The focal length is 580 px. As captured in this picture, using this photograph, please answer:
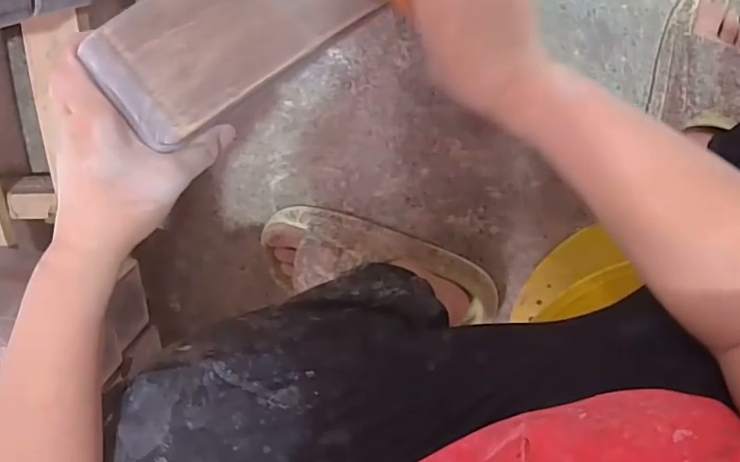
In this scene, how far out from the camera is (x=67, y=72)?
27.6cm

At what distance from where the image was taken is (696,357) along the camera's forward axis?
0.316 meters

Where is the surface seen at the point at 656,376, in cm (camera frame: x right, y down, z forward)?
(17.6, 8.2, 31.3)

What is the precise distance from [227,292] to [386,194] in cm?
23.7

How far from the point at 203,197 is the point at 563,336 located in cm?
41.8

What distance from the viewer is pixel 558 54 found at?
491mm

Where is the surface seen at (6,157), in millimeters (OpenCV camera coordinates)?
(-482, -115, 665)

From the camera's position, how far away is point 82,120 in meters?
0.277

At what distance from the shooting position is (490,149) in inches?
21.96

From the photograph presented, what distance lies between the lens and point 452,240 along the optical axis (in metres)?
0.597

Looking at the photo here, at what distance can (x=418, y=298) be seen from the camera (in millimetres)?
504

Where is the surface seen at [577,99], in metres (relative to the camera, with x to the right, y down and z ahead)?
(0.118, -0.077, 0.309)

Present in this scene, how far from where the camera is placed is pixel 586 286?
0.497 m

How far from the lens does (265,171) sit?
2.002 ft
